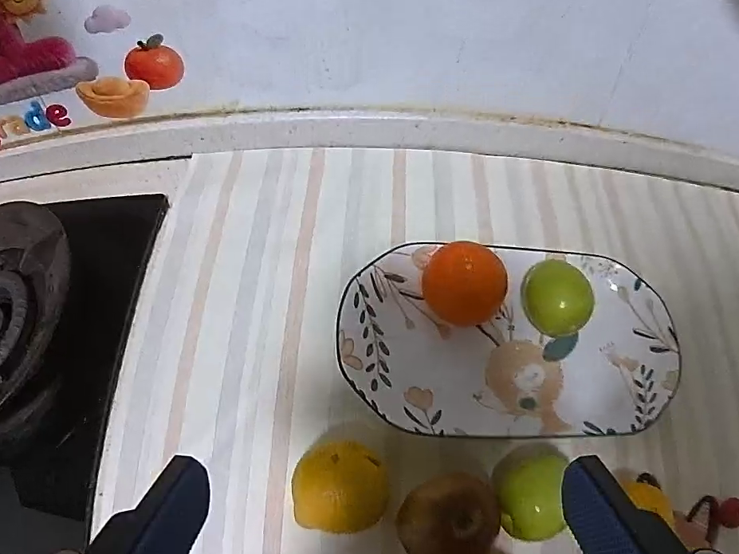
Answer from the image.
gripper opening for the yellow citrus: 0.06 m
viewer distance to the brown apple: 0.27 m
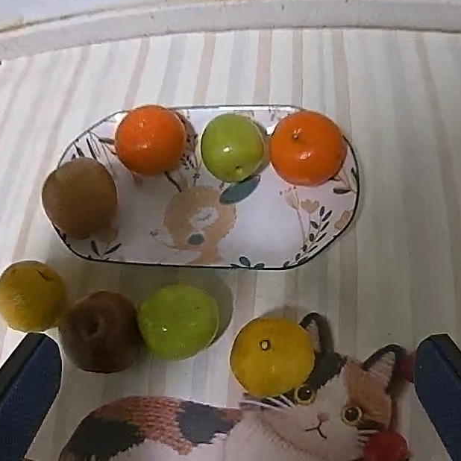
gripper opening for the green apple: 0.06 m
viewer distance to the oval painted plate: 0.36 m
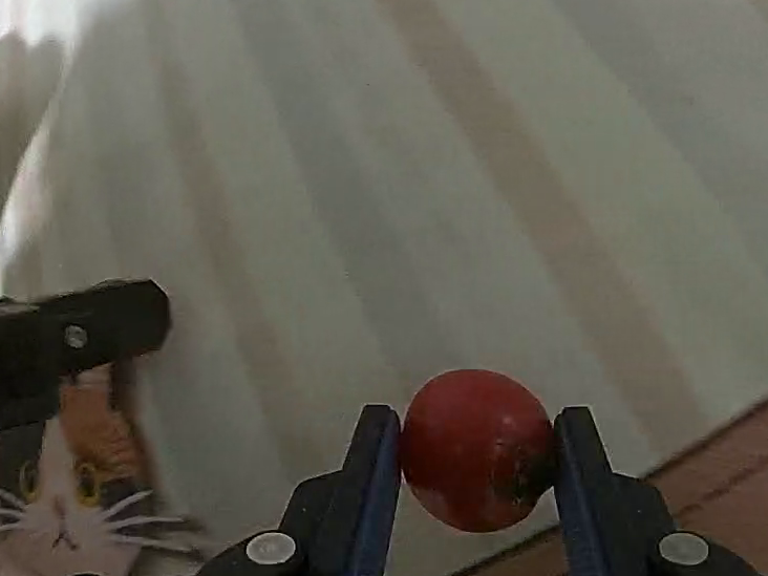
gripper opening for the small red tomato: 0.03 m
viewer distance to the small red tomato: 0.10 m
